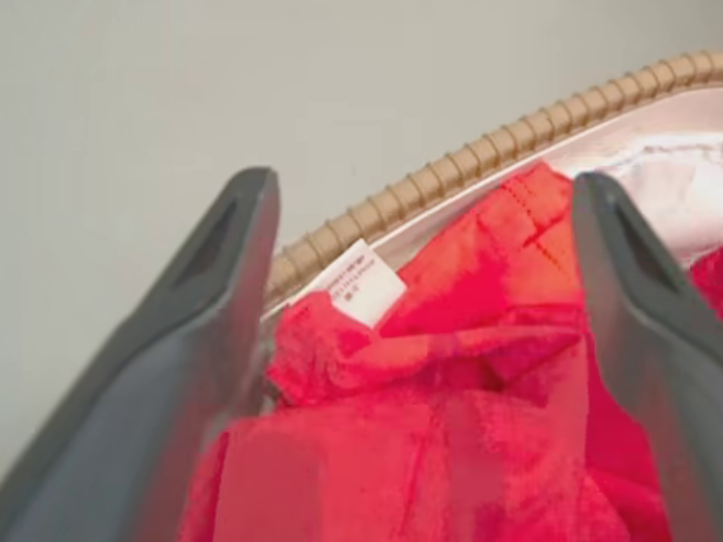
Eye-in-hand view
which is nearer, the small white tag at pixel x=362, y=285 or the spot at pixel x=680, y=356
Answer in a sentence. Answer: Of the small white tag at pixel x=362, y=285 and the spot at pixel x=680, y=356, the lower depth value goes to the spot at pixel x=680, y=356.
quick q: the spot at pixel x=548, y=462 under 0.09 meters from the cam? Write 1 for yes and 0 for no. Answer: 0
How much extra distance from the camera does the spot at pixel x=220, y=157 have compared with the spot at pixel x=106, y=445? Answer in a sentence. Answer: Seen from the camera, the spot at pixel x=220, y=157 lies further off than the spot at pixel x=106, y=445 by about 0.277 meters.
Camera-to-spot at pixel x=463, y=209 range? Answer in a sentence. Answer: The camera is separated from the spot at pixel x=463, y=209 by 0.213 meters.
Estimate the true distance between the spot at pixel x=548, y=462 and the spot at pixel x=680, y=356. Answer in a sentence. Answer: Taking depth into account, the spot at pixel x=548, y=462 and the spot at pixel x=680, y=356 are 0.104 meters apart.
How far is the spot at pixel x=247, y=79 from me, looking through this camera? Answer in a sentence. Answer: Looking through the camera, the spot at pixel x=247, y=79 is about 0.357 meters away.
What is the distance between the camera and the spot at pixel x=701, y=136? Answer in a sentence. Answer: The spot at pixel x=701, y=136 lies at roughly 0.240 meters from the camera.
